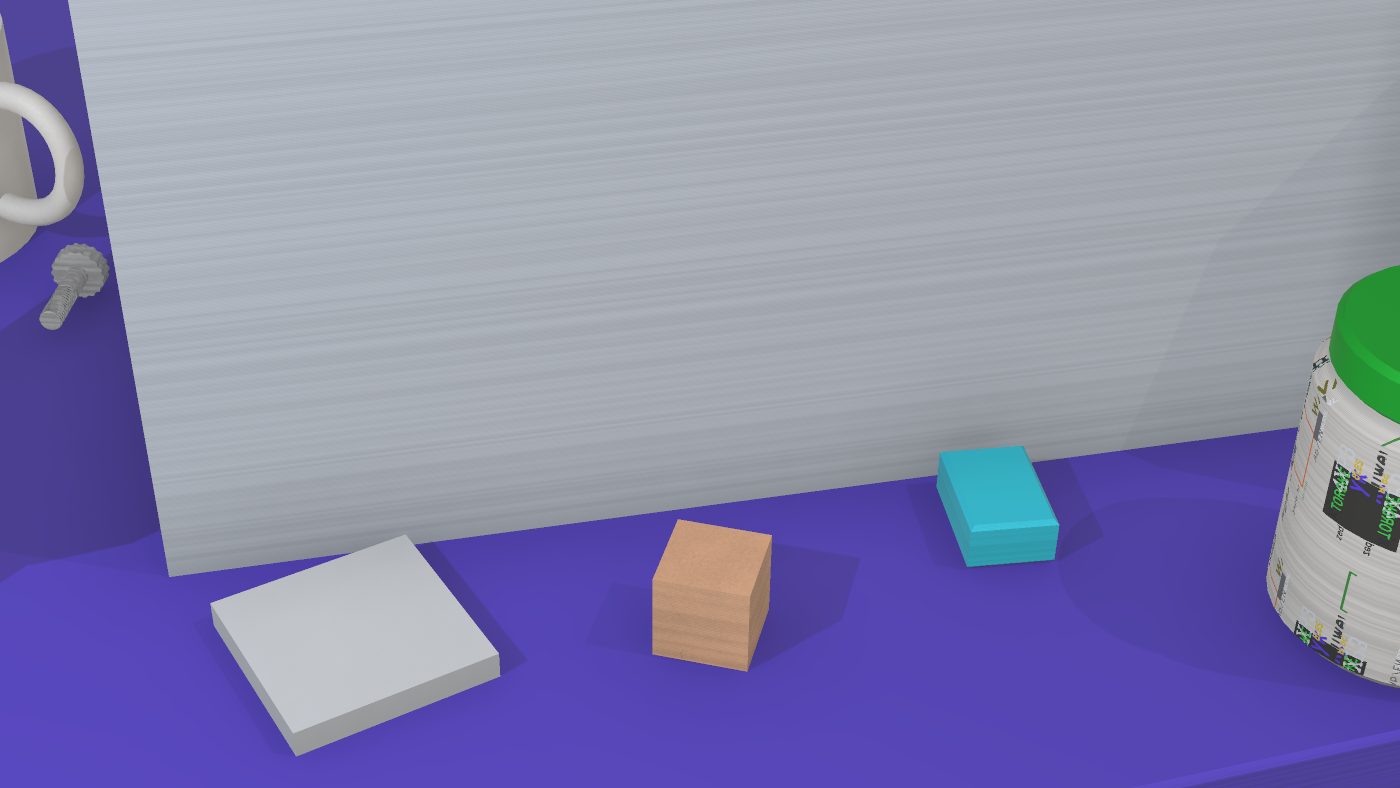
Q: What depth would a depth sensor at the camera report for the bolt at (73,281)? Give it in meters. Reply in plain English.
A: Approximately 0.738 m.
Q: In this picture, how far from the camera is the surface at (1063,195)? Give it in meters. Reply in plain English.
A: I'd estimate 0.621 m.
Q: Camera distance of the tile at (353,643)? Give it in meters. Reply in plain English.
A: It's roughly 0.590 m from the lens.
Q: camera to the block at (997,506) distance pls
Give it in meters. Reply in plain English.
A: About 0.633 m from the camera.
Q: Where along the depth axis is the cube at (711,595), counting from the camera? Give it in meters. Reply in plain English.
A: Approximately 0.582 m.
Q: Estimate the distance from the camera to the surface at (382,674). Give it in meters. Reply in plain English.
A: The surface at (382,674) sits about 0.580 m away.
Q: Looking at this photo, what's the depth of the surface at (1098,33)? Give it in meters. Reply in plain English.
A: The surface at (1098,33) sits about 0.591 m away.
